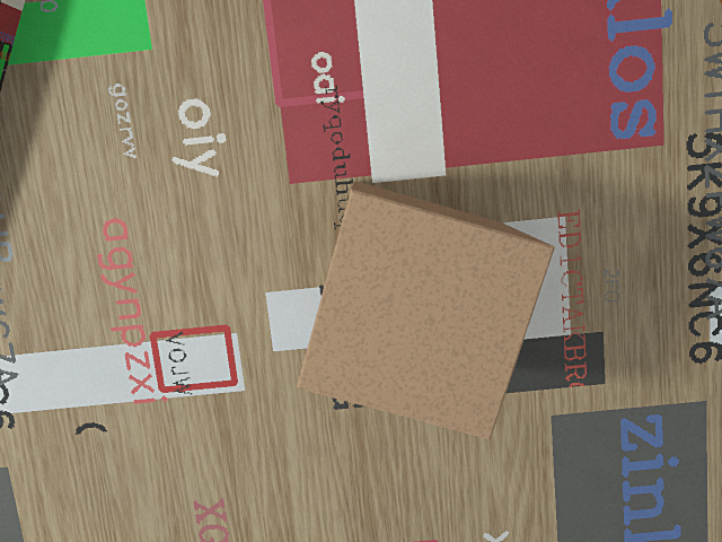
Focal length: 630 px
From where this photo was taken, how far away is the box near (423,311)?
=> 0.212 m
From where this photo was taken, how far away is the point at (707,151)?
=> 0.285 m
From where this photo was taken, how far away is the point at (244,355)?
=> 0.303 m
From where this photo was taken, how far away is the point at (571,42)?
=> 0.277 m
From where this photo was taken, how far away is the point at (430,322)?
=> 0.213 m
